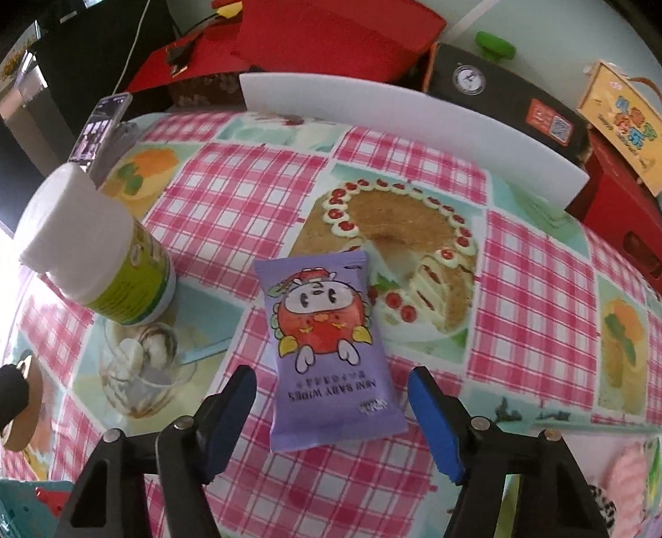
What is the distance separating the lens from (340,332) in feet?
0.396

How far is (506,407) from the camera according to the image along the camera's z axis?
11.2 centimetres

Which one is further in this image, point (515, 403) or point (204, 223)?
point (204, 223)

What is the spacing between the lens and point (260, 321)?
14.1cm

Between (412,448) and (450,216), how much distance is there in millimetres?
145

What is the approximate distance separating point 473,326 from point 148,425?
197 mm

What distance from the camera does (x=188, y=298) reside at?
14.9 centimetres

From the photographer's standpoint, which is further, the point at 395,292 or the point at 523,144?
the point at 523,144

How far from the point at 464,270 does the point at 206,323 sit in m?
0.157

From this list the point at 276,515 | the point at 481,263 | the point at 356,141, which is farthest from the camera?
the point at 356,141

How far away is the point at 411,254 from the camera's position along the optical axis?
15.7 cm

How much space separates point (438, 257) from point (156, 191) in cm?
22.6

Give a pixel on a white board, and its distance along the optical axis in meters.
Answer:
[412,124], 0.232 meters

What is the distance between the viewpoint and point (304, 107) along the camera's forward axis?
0.858 ft

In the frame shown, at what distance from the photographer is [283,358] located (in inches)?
4.36

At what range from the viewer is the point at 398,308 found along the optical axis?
0.142 m

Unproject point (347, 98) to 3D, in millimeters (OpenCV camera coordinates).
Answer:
(17, -176, 237)

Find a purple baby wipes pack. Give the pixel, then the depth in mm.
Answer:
[329, 352], 117 mm
